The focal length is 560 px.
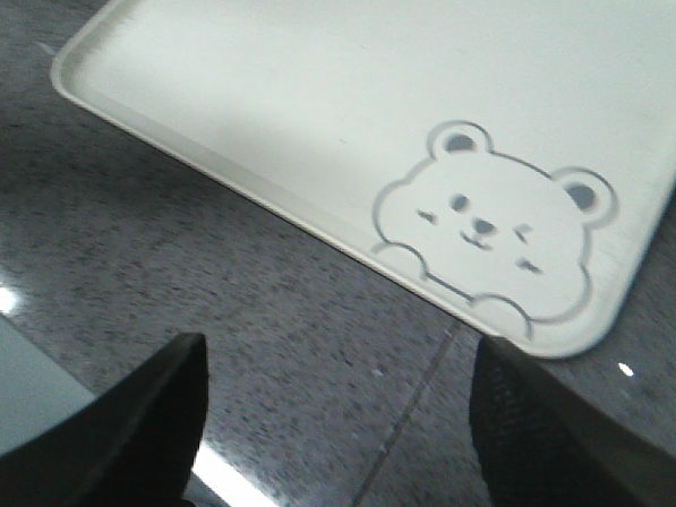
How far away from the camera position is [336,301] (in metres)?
0.29

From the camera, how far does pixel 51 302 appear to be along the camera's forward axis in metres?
0.32

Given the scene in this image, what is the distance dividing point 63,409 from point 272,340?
11.1cm

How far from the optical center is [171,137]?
358 mm

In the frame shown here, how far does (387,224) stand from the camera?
1.010 feet

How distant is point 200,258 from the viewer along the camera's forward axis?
0.32 meters

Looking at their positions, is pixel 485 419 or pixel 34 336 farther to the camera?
pixel 34 336

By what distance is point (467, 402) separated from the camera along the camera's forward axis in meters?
0.26

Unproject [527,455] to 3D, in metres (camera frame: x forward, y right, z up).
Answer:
(0.093, 0.031, -0.033)

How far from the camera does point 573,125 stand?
0.32 metres

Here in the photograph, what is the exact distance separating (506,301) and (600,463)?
21.1 centimetres

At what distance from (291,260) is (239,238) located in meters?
0.04

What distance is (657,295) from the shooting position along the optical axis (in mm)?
272

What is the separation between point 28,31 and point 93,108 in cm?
11.4

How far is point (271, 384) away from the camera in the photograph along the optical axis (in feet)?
0.92

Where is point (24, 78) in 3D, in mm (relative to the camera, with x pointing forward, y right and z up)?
(407, -226, 127)

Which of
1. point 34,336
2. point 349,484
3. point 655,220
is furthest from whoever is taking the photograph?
point 34,336

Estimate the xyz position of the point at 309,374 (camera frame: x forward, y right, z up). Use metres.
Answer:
(0.280, -0.014, -0.060)

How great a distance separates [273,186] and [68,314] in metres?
0.13

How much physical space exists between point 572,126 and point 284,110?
0.17m

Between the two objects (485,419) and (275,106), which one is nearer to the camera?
(485,419)

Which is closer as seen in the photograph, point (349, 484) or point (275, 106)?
point (349, 484)

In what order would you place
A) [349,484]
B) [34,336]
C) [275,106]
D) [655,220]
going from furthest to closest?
[275,106] > [34,336] > [655,220] > [349,484]
